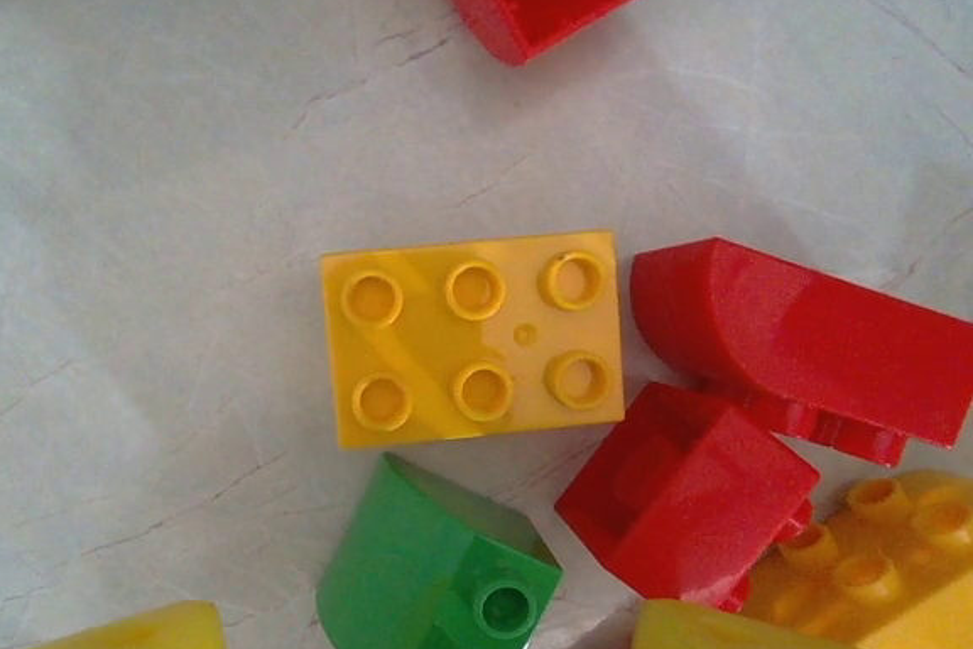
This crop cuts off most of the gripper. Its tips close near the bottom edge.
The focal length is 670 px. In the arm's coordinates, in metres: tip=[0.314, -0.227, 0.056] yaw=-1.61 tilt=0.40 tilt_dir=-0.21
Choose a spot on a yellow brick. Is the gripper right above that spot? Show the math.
Yellow brick: pixel (475, 338)
Spot straight below the gripper: (423, 613)
Offset right in the picture: about 0.009 m
Offset up in the picture: about 0.042 m
Picture right, in the arm's axes = (cos(yaw), sin(yaw)) = (cos(-1.61), sin(-1.61)) = (-0.039, -0.999)
Picture up, in the arm's axes = (-sin(yaw), cos(yaw)) = (0.999, -0.039)
Move = offset right * picture right + offset up * picture up = 0.009 * (-0.039, -0.999) + 0.042 * (0.999, -0.039) = (0.042, -0.011) m
Goal = tip + move = (0.314, -0.227) + (0.042, -0.011) = (0.356, -0.238) m
Length of the move = sqrt(0.042^2 + (-0.011)^2) = 0.043 m
Lined up (within 0.02 m)? 0.043 >= 0.02, so no
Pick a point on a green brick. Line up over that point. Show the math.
Green brick: pixel (407, 570)
Spot straight below the gripper: (423, 613)
Offset right in the picture: about -0.002 m
Offset up in the picture: about 0.005 m
Picture right, in the arm's axes = (cos(yaw), sin(yaw)) = (cos(-1.61), sin(-1.61)) = (-0.039, -0.999)
Picture up, in the arm's axes = (-sin(yaw), cos(yaw)) = (0.999, -0.039)
Move = offset right * picture right + offset up * picture up = -0.002 * (-0.039, -0.999) + 0.005 * (0.999, -0.039) = (0.005, 0.002) m
Goal = tip + move = (0.314, -0.227) + (0.005, 0.002) = (0.319, -0.225) m
Length of the move = sqrt(0.005^2 + 0.002^2) = 0.005 m
Lined up before moving (within 0.02 m)? 0.005 < 0.02, so yes
